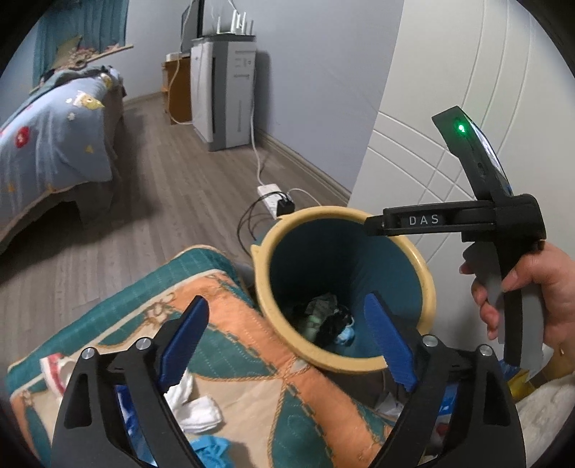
1. Find how much deeper the spot at pixel (358, 134) is than the spot at pixel (394, 319) in this image.
around 53.7 cm
2. Depth estimate for the spot at pixel (143, 103), please.
around 194.3 cm
3. Under 17 cm from the camera, the spot at pixel (177, 358)? Return a boolean.
true
4. From where this photo was taken, how far away is the spot at pixel (238, 380)?
around 19.0 cm
5. Estimate the true distance between the spot at pixel (376, 134) and the spot at pixel (358, 134).
around 23.4 cm
6. Find the depth of the spot at pixel (376, 134).
around 41.4 cm
7. How far off is the spot at pixel (275, 195) from whoever took this picture?
around 74.5 cm
